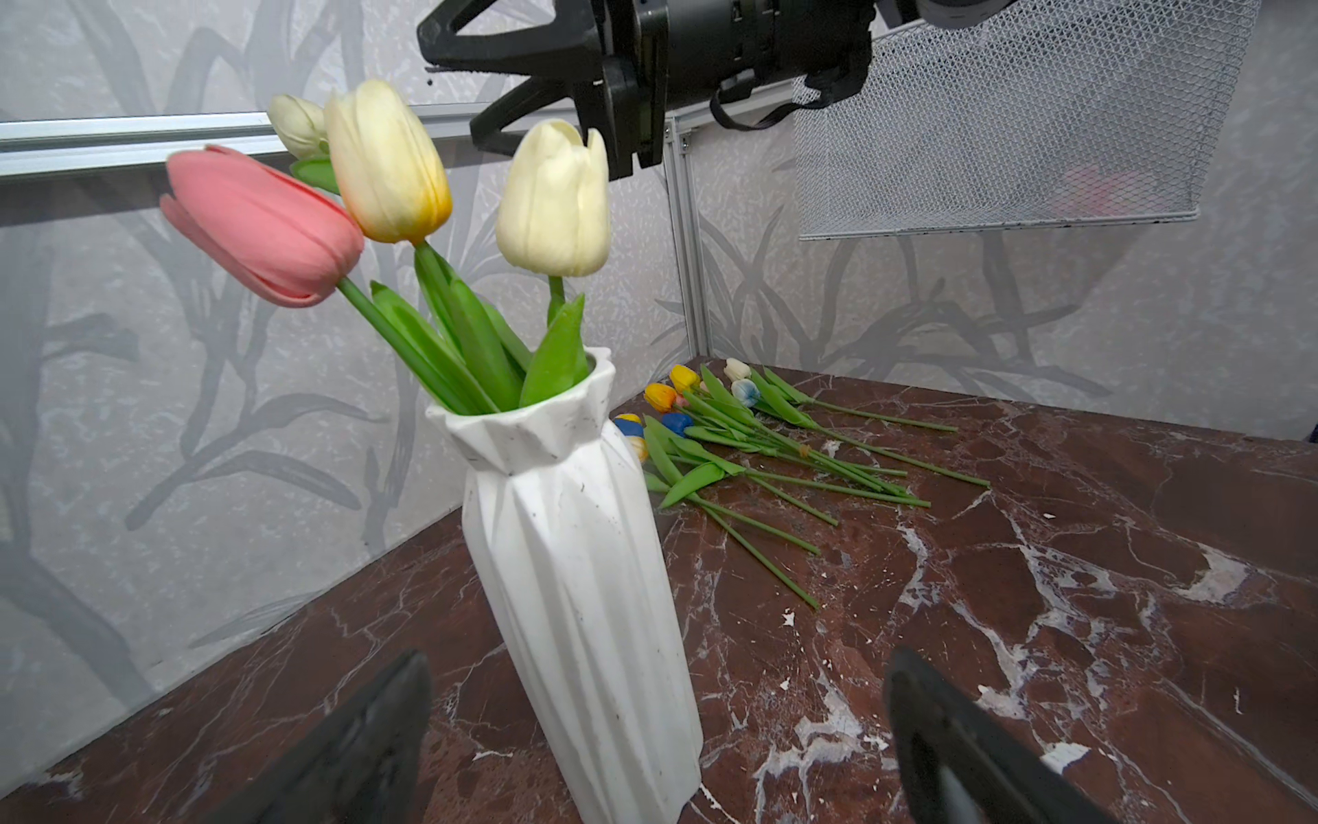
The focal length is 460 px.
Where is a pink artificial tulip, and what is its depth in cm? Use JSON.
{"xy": [263, 225], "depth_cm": 12.6}
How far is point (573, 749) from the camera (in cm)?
21.4
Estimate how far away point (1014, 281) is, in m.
0.557
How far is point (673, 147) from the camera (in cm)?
75.7
